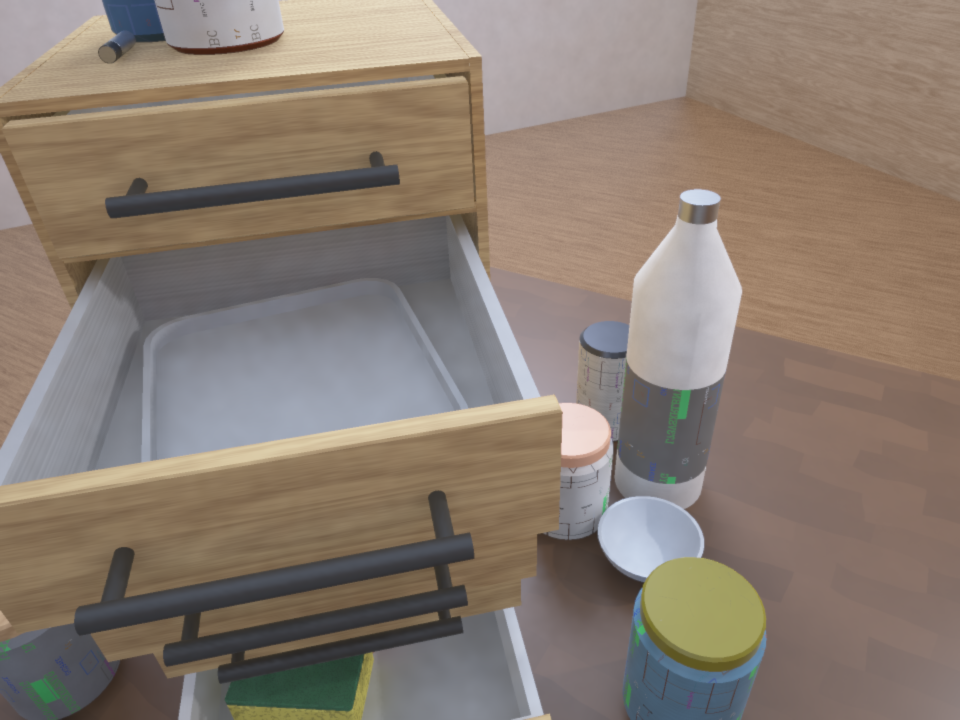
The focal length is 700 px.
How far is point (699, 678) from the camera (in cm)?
44.4
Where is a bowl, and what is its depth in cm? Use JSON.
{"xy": [647, 535], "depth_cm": 66.6}
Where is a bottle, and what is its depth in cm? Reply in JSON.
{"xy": [677, 357], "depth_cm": 58.3}
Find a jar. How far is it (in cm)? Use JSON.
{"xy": [693, 643], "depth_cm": 44.4}
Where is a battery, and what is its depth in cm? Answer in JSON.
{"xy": [116, 47], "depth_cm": 42.6}
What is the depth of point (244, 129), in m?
0.39
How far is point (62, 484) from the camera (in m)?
0.27
